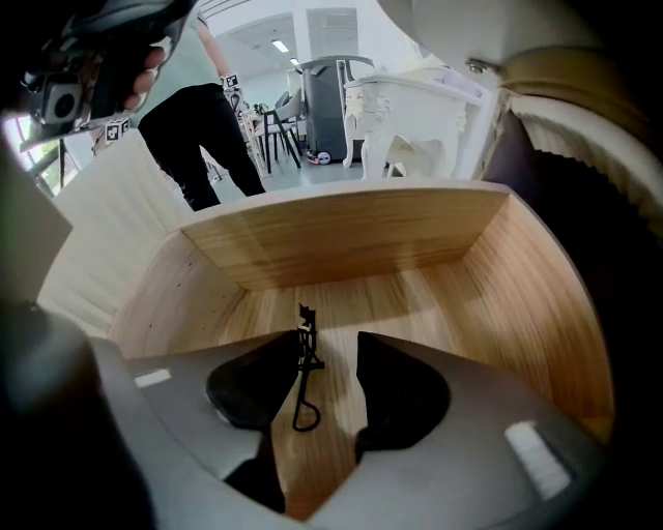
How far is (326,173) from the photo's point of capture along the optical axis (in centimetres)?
141.1

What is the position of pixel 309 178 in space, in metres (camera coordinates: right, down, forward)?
(-0.203, -0.774, 1.375)

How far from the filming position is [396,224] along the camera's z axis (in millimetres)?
112

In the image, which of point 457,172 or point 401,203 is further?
point 457,172

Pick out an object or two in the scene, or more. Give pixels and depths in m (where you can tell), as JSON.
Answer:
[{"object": "thin black clip", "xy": [303, 363]}, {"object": "open wooden drawer", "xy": [342, 233], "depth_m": 0.115}]

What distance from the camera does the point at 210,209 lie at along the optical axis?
0.314 feet

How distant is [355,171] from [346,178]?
0.182 metres

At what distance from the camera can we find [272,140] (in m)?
1.540

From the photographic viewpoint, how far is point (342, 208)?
97mm

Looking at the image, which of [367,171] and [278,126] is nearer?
[367,171]

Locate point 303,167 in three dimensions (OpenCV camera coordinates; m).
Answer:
(-0.298, -1.004, 1.527)

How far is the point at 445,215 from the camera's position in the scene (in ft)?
0.356

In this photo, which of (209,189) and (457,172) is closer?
(457,172)

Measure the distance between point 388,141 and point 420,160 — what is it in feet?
1.211

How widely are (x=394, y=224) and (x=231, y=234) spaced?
121 mm

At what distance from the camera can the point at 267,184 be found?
1.374m

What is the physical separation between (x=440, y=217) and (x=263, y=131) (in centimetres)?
177.8

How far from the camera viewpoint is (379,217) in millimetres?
106
